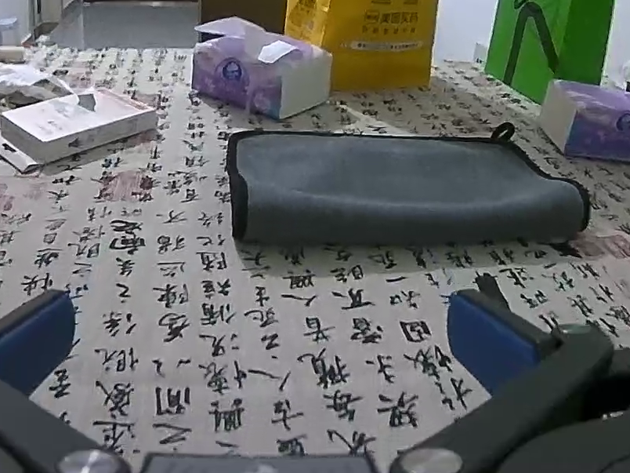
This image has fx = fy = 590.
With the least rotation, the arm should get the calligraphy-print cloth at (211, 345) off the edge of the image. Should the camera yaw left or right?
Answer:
Right.
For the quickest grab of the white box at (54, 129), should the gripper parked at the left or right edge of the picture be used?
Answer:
Left.
